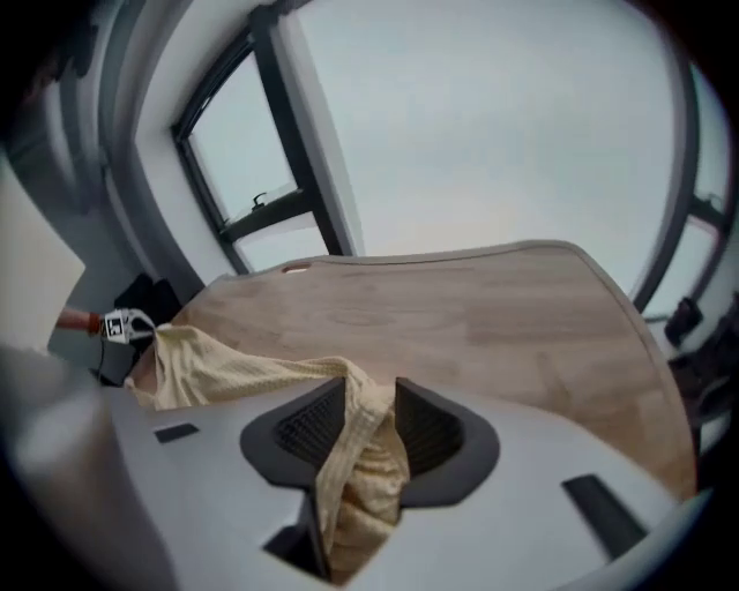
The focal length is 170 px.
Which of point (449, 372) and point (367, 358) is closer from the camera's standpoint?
point (449, 372)

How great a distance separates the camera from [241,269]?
1159 millimetres

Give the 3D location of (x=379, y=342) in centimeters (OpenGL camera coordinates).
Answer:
(1.3, -6.1, -20.6)

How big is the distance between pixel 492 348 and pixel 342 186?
0.74 metres

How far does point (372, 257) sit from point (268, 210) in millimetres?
723

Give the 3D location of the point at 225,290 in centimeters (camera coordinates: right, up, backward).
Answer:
(-54.7, 0.7, -55.3)

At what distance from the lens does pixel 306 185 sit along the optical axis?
0.59m

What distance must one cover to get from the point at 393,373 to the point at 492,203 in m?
0.67

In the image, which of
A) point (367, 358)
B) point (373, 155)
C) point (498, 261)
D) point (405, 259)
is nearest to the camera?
point (367, 358)

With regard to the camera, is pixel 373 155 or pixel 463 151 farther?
pixel 373 155

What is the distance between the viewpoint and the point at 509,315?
0.567 ft

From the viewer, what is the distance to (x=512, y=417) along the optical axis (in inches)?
3.91

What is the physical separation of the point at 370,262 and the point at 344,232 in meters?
0.43

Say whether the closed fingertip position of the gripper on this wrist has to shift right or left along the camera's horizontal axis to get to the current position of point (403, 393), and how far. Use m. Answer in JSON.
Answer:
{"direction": "right", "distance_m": 0.028}

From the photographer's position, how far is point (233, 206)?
90.1cm

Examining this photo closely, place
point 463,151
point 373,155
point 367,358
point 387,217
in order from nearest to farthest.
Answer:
point 367,358
point 463,151
point 373,155
point 387,217

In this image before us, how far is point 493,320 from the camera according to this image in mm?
177

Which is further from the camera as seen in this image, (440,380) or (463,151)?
(463,151)

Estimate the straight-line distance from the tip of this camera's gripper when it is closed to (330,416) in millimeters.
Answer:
31

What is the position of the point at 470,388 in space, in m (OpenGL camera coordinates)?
(0.093, -0.088, -0.132)

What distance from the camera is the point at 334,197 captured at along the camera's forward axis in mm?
652

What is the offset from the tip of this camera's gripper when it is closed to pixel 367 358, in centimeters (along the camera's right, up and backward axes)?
(0.6, -2.4, -8.6)

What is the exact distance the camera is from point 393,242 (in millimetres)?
755

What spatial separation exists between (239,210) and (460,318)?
131.7 centimetres

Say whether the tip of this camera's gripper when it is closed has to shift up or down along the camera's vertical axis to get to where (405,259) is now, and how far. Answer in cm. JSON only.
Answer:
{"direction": "up", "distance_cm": 11.9}

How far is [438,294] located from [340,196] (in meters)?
0.63

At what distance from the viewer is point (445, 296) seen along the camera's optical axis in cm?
23.2
